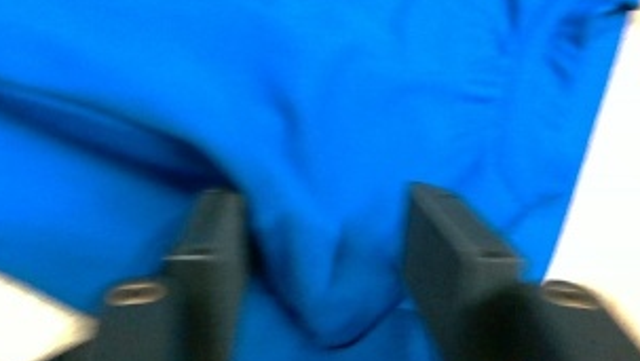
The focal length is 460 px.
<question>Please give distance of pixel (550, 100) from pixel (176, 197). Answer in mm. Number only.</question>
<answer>126</answer>
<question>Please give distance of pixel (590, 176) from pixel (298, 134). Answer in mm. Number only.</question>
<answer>96</answer>
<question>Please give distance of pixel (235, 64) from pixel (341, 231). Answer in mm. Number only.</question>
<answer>63</answer>
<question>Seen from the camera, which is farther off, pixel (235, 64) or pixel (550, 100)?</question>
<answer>pixel (550, 100)</answer>
